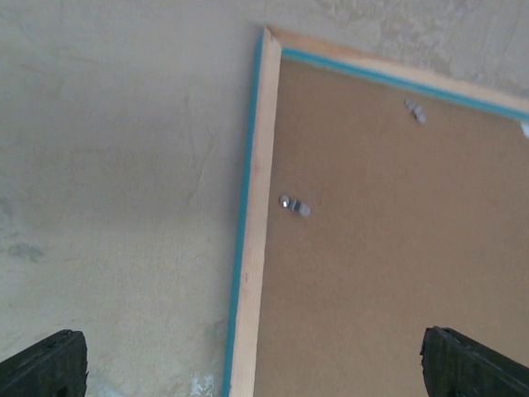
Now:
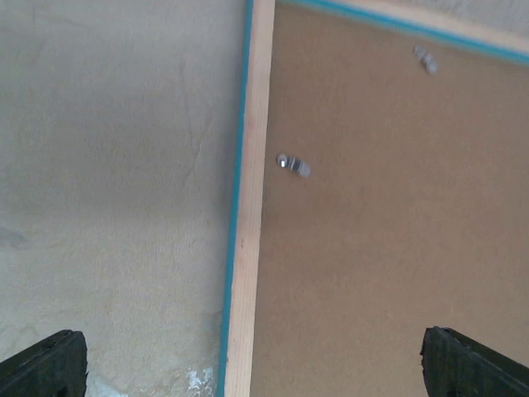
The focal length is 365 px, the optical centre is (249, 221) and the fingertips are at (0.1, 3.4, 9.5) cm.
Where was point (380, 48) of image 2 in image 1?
[374, 100]
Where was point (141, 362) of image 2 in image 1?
[147, 368]
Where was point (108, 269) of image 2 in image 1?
[117, 281]
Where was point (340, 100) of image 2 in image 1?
[337, 144]
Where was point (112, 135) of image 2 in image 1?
[123, 159]
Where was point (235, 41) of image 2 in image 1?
[239, 80]
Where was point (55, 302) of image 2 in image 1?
[68, 312]
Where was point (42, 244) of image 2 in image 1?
[58, 258]
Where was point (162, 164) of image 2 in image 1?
[168, 185]
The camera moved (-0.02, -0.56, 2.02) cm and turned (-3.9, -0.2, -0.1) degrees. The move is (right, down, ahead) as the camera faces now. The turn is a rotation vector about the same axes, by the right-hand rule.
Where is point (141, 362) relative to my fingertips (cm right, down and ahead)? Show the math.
Same point in image 1: (147, 368)
Lens distortion: small
With the camera's turn undone = (147, 368) rotated by (3.9, 0.2, 0.1) degrees = (151, 340)
Disparity in y = 340 - 362 = -22 px
Pixels from centre = 340 - 221 = 119 px
Depth = (focal length × move down - pixels from centre × move ahead) / disparity = (365 × (-0.56) - 119 × 2.02) / (-22) = (-204.4 - 240.38) / (-22) = -444.78 / (-22) = 20.2 cm
Right of the camera = (x - centre x) × depth / focal length = (141 - 249) × 20.2 / 365 = -6.0 cm
Down from the camera = (y - centre y) × depth / focal length = (362 - 221) × 20.2 / 365 = 7.8 cm
From the fingertips = (right, down, depth) - fingertips = (-6.0, 7.8, 20.2) - (0.1, 3.4, 9.5) = (-6.1, 4.4, 10.7) cm
Would closing now pinch that exact spot? no
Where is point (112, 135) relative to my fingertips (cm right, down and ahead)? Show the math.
Same point in image 1: (123, 159)
Lens distortion: small
With the camera's turn undone = (123, 159) rotated by (3.9, 0.2, 0.1) degrees = (123, 133)
Disparity in x = 123 - 112 = 11 px
Pixels from centre = 123 - 249 = -126 px
Depth = (focal length × move right - pixels from centre × move ahead) / disparity = (365 × (-0.02) - (-126) × 2.02) / 11 = (-7.3 - (-254.52)) / 11 = 247.22 / 11 = 22.5 cm
Right of the camera = (x - centre x) × depth / focal length = (112 - 249) × 22.5 / 365 = -8.4 cm
Down from the camera = (y - centre y) × depth / focal length = (135 - 221) × 22.5 / 365 = -5.3 cm
From the fingertips = (right, down, depth) - fingertips = (-8.4, -5.3, 22.5) - (0.1, 3.4, 9.5) = (-8.5, -8.7, 13.0) cm
Would closing now pinch that exact spot? no
